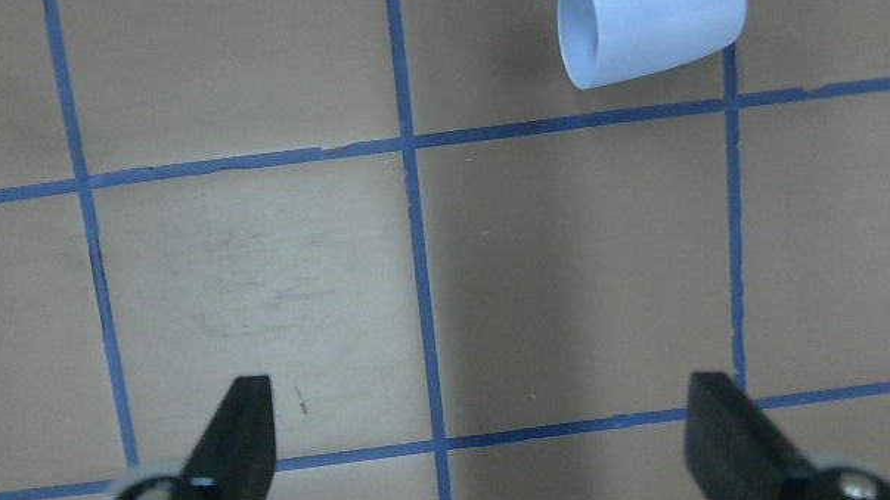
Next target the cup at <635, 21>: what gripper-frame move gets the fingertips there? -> Right by 11.0 centimetres; up by 10.3 centimetres; forward by 30.0 centimetres
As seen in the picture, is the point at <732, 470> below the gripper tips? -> Yes
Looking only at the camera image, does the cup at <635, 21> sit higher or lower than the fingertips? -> Higher
